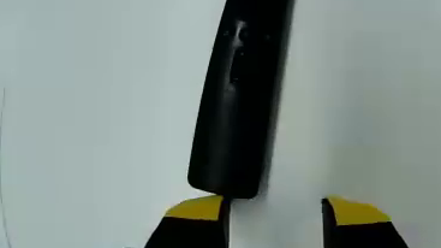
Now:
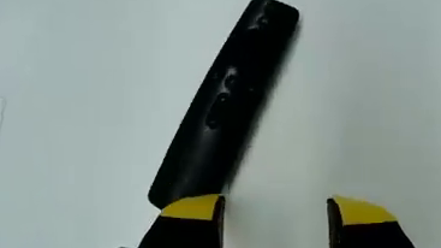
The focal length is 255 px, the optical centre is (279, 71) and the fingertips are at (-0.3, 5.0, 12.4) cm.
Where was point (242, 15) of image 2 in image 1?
out of view
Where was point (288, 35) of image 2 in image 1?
out of view
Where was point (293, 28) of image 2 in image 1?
out of view
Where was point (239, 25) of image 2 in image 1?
out of view
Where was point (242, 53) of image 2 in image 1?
[246, 5]
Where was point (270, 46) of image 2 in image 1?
out of view
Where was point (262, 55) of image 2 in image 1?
[268, 2]
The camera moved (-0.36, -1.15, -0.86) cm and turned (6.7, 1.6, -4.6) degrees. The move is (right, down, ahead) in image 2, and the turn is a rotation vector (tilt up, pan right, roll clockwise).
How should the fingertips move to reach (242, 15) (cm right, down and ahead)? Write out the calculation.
Match in image 1: out of view, so can't triangulate
Depth: about 17.7 cm
Right of the camera: about -2.7 cm
Down from the camera: about -4.0 cm
From the fingertips = (right, down, depth) - fingertips = (-2.7, -4.0, 17.7) - (-0.3, 5.0, 12.4) = (-2.4, -9.0, 5.3) cm
Is that point where the fingertips would close? no
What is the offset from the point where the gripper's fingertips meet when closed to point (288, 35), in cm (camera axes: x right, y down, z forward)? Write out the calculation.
Match in image 1: out of view, so can't triangulate
Depth: about 17.3 cm
Right of the camera = (x - centre x) * depth / focal length = (288 - 279) * 17.3 / 255 = 0.6 cm
Down from the camera = (y - centre y) * depth / focal length = (35 - 71) * 17.3 / 255 = -2.4 cm
From the fingertips = (right, down, depth) - fingertips = (0.6, -2.4, 17.3) - (-0.3, 5.0, 12.4) = (0.9, -7.4, 4.9) cm
Is that point where the fingertips would close? no
